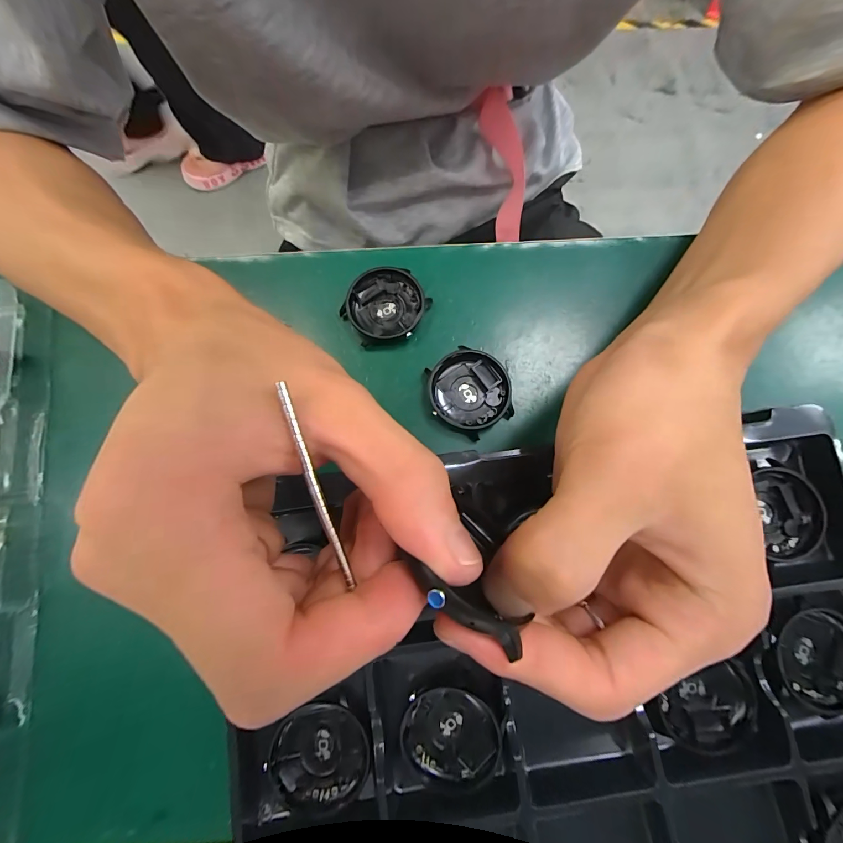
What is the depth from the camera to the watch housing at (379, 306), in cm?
22.2
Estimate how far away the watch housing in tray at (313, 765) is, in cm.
17.1
